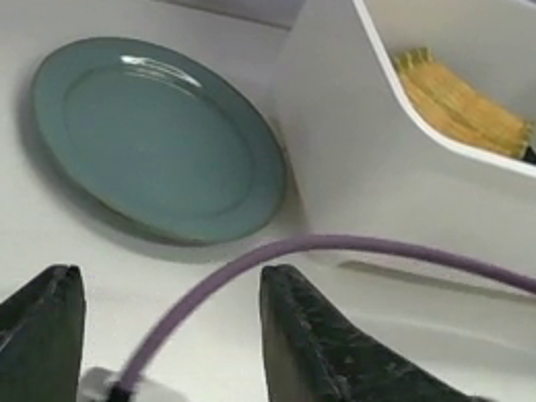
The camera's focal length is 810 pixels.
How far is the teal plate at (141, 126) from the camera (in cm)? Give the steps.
True size ≈ 21.7 cm
Opposite edges: (40, 71), (280, 208)
Size in the image = √((280 - 40)² + (208 - 71)²) = 276 px
Depth = focal length · true size / size in the image = 810 · 21.7 / 276 = 63.7 cm
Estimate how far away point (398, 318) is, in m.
0.645
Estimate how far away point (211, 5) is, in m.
0.862
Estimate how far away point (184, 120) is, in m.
0.682
